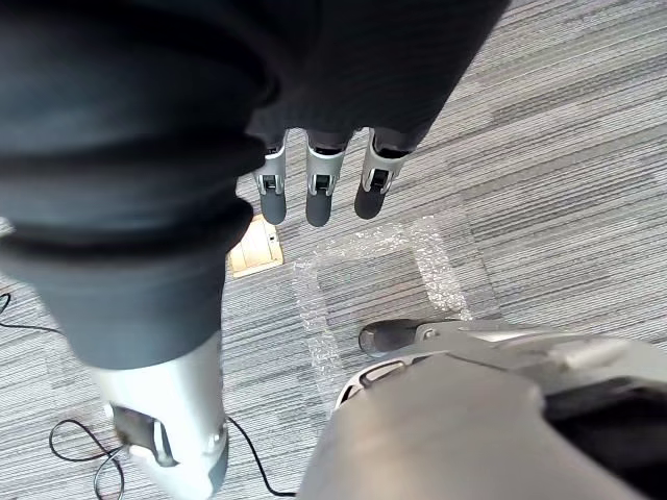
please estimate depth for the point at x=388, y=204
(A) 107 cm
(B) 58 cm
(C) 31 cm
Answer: (B) 58 cm
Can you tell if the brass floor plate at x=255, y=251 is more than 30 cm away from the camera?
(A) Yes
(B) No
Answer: (A) Yes
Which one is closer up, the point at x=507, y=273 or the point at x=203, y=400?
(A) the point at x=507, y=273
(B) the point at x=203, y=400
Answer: (B) the point at x=203, y=400
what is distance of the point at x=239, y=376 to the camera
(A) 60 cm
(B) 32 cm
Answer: (A) 60 cm
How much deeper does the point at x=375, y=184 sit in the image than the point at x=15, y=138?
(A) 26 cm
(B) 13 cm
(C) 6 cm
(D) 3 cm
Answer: (B) 13 cm
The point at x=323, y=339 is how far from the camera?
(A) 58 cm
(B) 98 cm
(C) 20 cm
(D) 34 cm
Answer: (A) 58 cm
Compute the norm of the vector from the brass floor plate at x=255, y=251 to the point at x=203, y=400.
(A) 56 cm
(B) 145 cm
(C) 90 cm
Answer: (A) 56 cm
